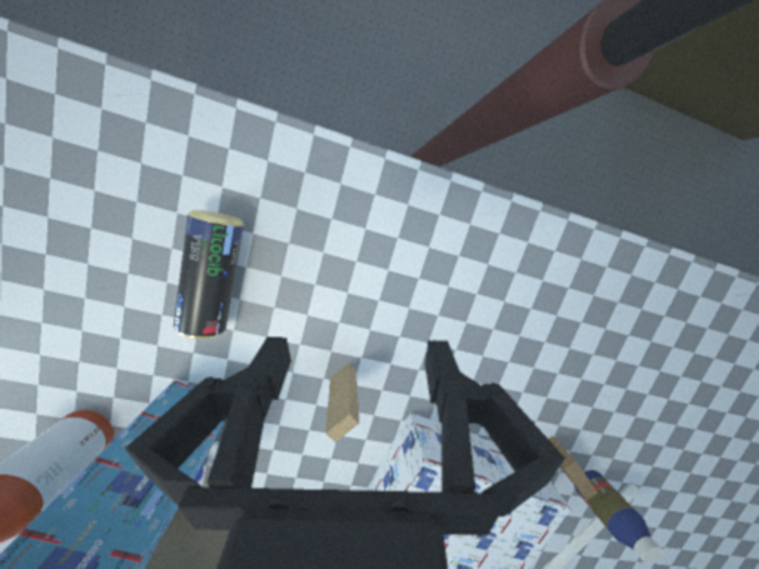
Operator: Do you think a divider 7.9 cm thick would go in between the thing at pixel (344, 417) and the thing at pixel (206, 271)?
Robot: Yes
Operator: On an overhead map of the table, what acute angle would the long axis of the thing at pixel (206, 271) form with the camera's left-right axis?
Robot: 75°
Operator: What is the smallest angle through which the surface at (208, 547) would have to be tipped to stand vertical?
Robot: 0°
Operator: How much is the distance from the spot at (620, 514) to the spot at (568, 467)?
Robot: 10.6 cm
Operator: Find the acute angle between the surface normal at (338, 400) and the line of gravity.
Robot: 90°
